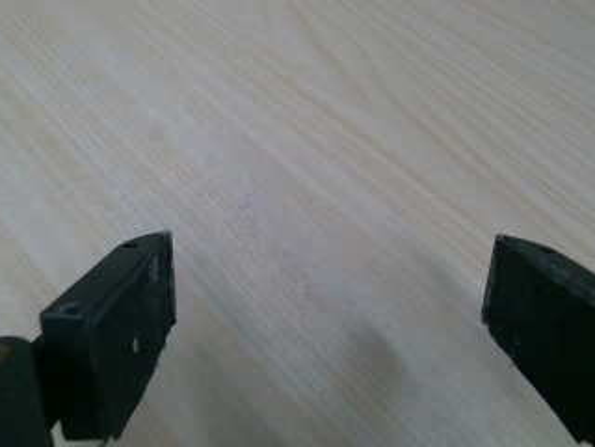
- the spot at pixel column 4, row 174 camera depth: 12 cm.
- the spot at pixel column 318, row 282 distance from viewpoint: 13 cm.
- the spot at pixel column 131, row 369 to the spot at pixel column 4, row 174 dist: 9 cm.
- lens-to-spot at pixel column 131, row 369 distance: 7 cm.
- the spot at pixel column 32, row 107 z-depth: 14 cm.
